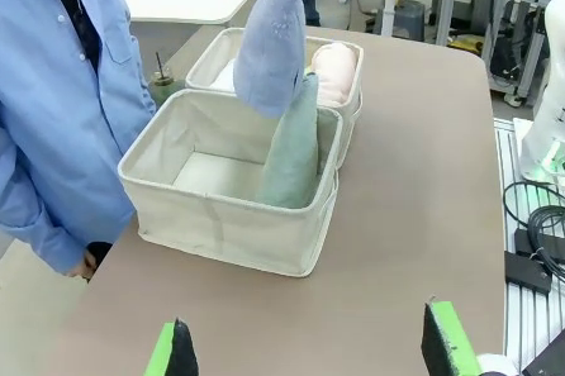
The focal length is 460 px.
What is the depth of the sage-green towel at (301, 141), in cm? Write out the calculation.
True span ≈ 6.3 cm
Edge pixels: (274, 135), (317, 145)
Span in the image = √((317 - 274)² + (145 - 135)²) = 44 px
Distance = focal length · true span / span in the image = 460 · 6.3 / 44 = 65.9 cm
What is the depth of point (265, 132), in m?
0.748
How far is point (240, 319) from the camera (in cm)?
60.0
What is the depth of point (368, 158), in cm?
80.5
